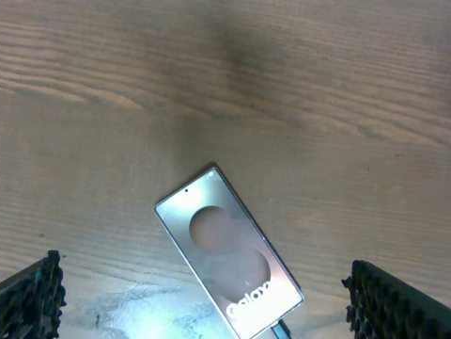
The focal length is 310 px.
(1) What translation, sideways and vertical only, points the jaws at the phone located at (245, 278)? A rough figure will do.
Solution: Right: 3 cm / down: 16 cm.
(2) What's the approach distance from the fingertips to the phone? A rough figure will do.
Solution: Approx. 16 cm.
